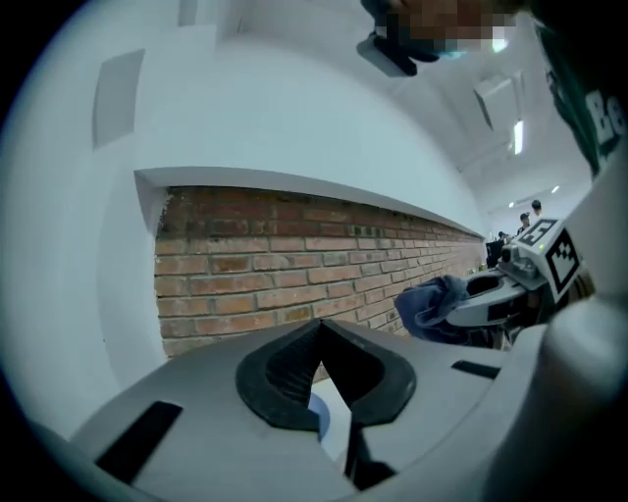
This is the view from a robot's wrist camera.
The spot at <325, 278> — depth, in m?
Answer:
0.526 meters
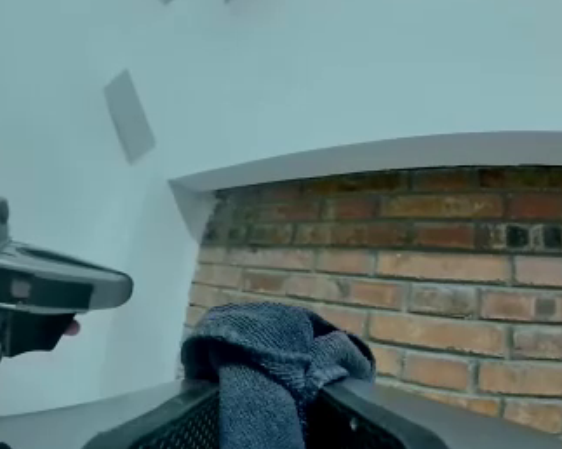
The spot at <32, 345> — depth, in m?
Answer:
0.134 meters
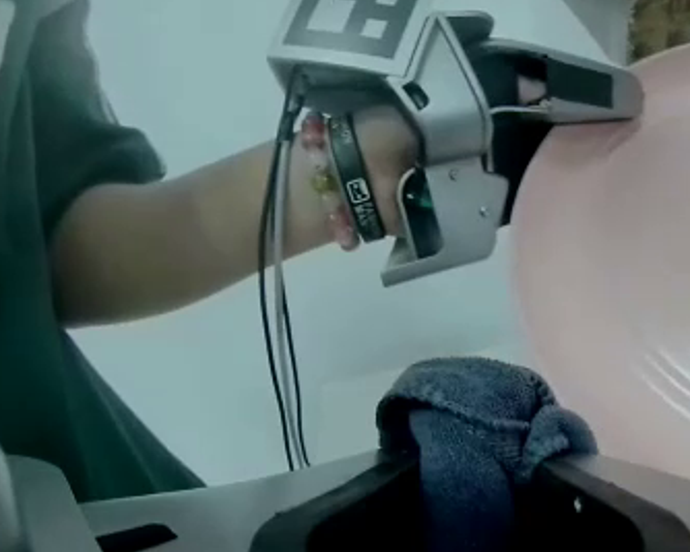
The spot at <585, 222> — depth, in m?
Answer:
0.126 meters
